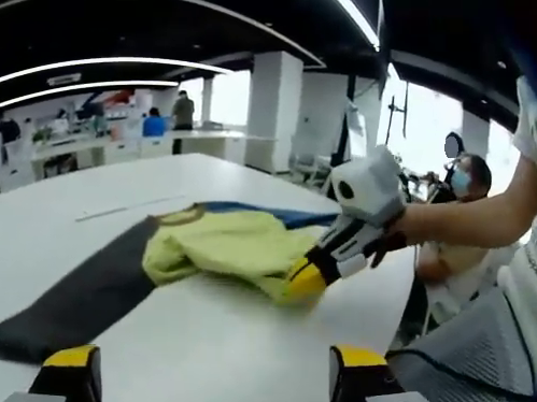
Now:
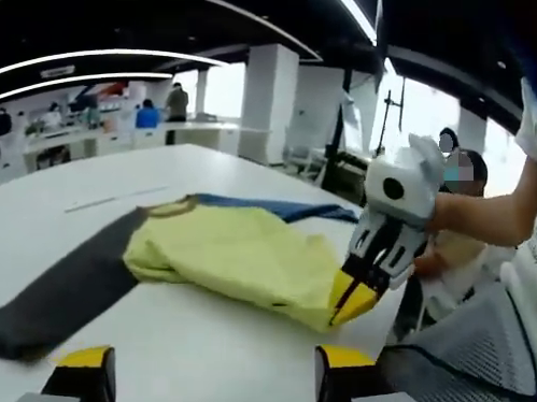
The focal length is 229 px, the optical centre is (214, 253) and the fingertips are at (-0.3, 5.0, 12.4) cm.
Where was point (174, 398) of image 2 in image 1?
[190, 395]
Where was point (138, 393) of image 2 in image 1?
[155, 392]
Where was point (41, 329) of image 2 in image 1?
[60, 334]
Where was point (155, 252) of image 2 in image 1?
[170, 258]
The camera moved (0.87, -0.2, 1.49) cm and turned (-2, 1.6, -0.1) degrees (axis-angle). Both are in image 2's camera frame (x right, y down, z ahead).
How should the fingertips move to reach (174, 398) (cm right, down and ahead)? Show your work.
Same point in image 1: (190, 395)
Lens distortion: too large to triangulate
Estimated depth ~ 16.4 cm
Right of the camera ~ -3.3 cm
Down from the camera ~ 12.2 cm
From the fingertips = (right, down, depth) - fingertips = (-3.3, 12.2, 16.4) - (-0.3, 5.0, 12.4) = (-3.0, 7.2, 4.0) cm
Would the fingertips close on that exact spot? no
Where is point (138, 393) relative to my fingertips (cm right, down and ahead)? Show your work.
Same point in image 1: (155, 392)
Lens distortion: too large to triangulate
Estimated depth ~ 16.2 cm
Right of the camera ~ -6.5 cm
Down from the camera ~ 12.0 cm
From the fingertips = (right, down, depth) - fingertips = (-6.5, 12.0, 16.2) - (-0.3, 5.0, 12.4) = (-6.2, 7.0, 3.8) cm
Would the fingertips close on that exact spot? no
